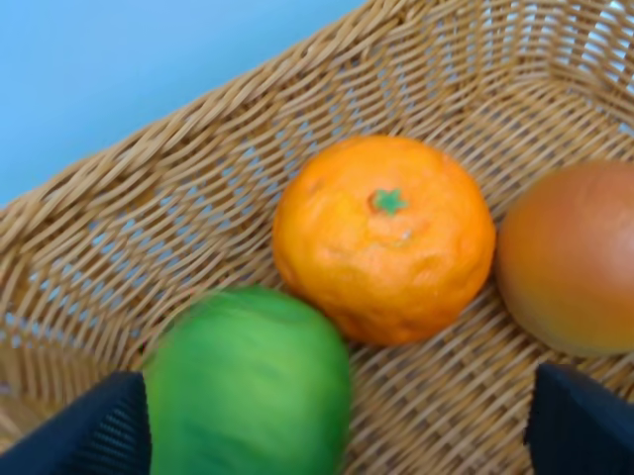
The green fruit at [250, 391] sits 3.9 centimeters from the gripper's fingertips.
